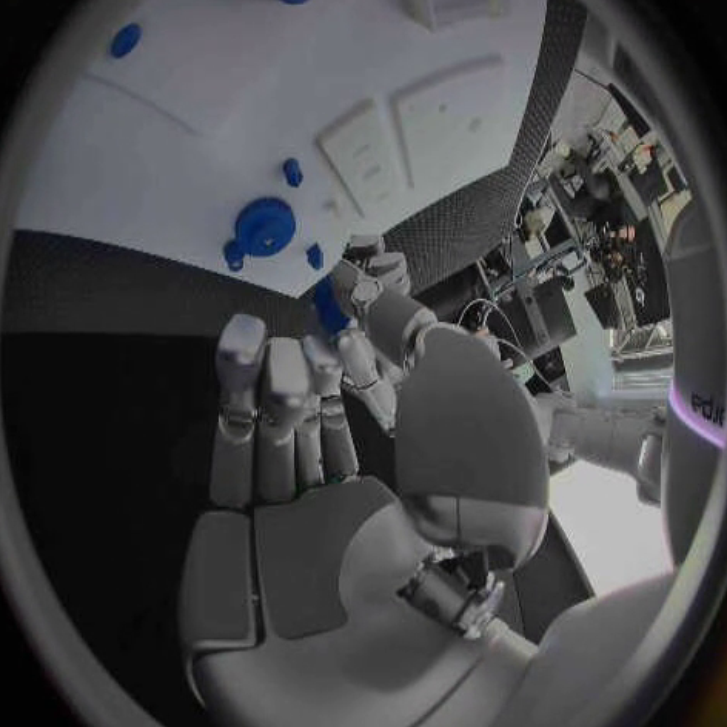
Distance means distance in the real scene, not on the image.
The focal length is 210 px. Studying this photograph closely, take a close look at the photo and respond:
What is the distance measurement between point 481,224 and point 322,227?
0.337 metres

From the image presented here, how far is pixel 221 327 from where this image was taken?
301 millimetres

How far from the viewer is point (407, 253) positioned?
0.367 meters

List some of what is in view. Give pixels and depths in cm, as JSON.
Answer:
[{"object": "round blue disc", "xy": [265, 228], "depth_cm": 15.9}]

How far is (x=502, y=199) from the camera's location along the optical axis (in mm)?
285

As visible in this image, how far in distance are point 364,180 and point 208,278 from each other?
198 millimetres

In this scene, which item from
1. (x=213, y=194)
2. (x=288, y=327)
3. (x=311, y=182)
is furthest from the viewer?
(x=288, y=327)

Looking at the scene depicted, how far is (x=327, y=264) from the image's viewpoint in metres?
0.294

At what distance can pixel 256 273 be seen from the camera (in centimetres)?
23.6

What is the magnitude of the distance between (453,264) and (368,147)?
0.448 metres

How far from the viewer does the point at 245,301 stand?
0.918 ft

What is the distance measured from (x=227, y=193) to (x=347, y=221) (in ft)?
0.461

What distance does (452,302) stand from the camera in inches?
49.04

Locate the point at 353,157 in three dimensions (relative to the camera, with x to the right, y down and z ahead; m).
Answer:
(-0.008, -0.142, 0.145)

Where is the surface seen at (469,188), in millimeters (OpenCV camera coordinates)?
(157, -206, 242)

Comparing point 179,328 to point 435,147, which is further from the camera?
point 179,328

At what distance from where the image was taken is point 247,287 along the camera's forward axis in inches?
10.02

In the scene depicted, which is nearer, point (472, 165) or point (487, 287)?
point (472, 165)
